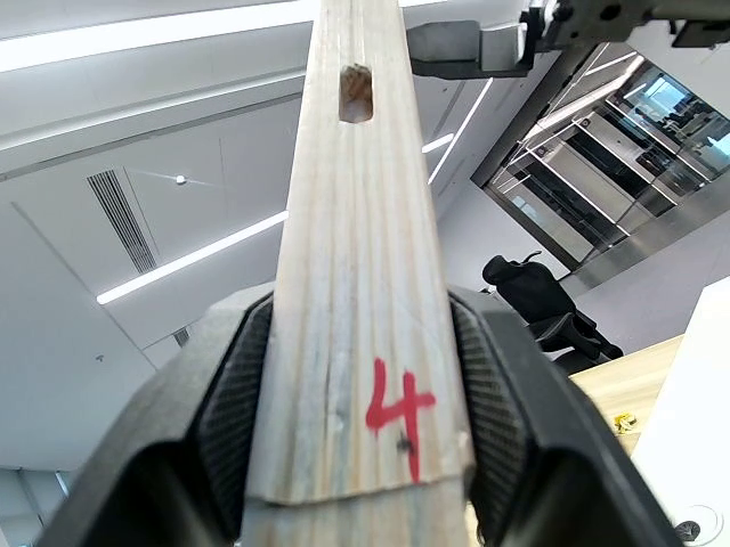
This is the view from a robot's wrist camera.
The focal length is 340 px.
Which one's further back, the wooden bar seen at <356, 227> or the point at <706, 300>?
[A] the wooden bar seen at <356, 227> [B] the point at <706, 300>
B
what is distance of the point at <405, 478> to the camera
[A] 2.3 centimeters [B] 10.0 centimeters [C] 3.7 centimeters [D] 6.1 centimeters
D
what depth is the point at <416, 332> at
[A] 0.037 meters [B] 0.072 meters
B
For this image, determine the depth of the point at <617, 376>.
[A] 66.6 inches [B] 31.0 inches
B
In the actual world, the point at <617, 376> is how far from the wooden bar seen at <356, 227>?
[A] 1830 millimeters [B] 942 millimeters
B
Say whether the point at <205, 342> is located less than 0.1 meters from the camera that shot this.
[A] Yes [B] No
A
